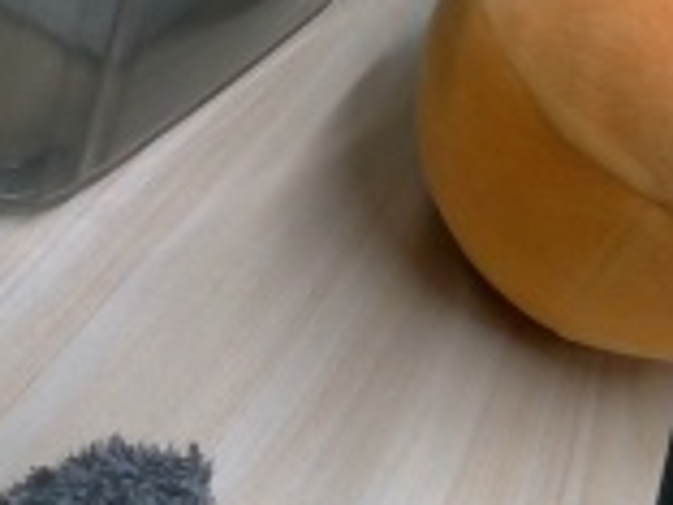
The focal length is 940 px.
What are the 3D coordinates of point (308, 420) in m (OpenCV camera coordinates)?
(-0.006, 0.035, 0.197)

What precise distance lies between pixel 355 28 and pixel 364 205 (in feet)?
0.288

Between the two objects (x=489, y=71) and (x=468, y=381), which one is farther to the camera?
(x=468, y=381)

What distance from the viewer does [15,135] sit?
0.634ft

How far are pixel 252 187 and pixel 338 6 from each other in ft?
0.348

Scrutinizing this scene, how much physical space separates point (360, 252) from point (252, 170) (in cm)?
3.6

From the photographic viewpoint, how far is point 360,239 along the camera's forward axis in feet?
0.798

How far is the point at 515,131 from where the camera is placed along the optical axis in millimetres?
196

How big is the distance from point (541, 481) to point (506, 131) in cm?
7.3

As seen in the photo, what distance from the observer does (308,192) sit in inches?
9.86

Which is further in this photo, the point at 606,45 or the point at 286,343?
the point at 286,343

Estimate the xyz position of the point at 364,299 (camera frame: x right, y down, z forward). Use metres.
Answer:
(0.006, 0.011, 0.228)

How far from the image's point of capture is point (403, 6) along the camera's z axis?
1.109 feet

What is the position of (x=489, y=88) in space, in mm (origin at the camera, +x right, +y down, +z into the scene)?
(29, -32, 196)

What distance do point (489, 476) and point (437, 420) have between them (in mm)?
16

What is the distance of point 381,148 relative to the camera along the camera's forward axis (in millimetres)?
274

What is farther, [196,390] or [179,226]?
[179,226]

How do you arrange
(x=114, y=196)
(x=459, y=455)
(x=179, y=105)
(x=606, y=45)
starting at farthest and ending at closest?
1. (x=179, y=105)
2. (x=114, y=196)
3. (x=459, y=455)
4. (x=606, y=45)

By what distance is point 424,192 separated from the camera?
267mm

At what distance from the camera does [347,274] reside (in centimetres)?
23.3

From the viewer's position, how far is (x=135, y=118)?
0.739ft

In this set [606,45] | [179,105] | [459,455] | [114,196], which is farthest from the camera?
[179,105]

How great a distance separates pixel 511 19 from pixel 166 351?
9.4cm
